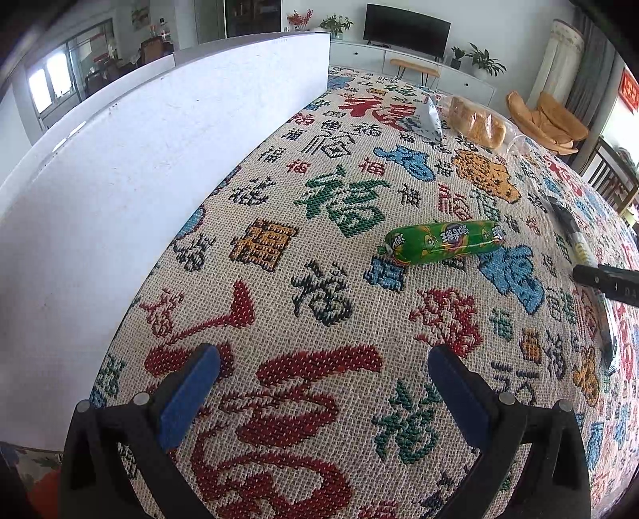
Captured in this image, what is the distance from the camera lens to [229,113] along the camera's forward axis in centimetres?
14.2

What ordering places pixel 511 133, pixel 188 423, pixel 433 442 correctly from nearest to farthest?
pixel 188 423 → pixel 433 442 → pixel 511 133

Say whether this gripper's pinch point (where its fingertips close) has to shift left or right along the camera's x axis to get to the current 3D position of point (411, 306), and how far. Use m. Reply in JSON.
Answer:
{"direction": "right", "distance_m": 0.049}

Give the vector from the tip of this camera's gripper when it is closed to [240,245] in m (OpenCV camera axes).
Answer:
(-0.050, -0.053, 0.013)

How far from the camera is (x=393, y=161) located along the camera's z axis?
199 millimetres

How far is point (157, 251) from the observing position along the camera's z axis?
0.429 ft

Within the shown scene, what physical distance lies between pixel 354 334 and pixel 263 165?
152 mm

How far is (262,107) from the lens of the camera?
176 mm

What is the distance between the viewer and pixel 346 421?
0.319 feet

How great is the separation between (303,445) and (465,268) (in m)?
0.141

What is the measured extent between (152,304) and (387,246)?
0.141 meters

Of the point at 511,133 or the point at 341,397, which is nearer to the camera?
the point at 341,397

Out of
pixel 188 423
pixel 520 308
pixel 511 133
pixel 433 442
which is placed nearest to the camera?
pixel 188 423

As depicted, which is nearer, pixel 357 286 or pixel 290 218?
pixel 357 286

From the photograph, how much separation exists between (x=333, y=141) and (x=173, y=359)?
22.0cm

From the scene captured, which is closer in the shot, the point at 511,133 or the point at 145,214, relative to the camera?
the point at 145,214

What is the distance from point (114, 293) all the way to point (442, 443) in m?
0.192

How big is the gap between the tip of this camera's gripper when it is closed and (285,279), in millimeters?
38

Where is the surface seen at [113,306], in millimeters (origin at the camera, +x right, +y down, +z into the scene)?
(-120, 18, 103)

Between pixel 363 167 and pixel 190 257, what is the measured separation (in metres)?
0.149

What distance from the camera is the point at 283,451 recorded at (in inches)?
3.48

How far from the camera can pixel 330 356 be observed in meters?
0.113

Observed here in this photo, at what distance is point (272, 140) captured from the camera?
0.208 metres

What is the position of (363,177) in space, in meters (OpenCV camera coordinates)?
(0.032, -0.078, 0.182)

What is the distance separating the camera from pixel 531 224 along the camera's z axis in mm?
178

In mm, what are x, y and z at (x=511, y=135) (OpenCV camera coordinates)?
(260, -192, 223)

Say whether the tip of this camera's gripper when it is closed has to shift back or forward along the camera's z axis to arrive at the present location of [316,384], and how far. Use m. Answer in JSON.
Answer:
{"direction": "back", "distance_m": 0.025}
